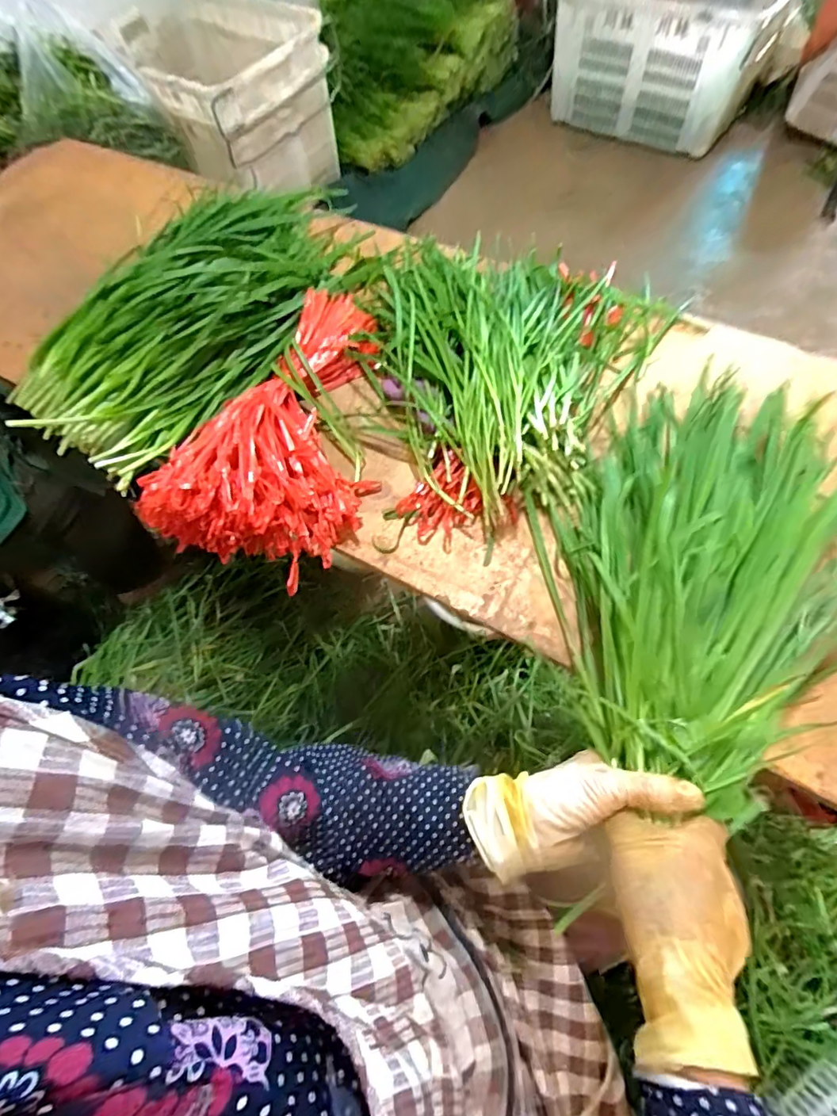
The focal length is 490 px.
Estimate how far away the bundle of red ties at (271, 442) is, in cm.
52.2
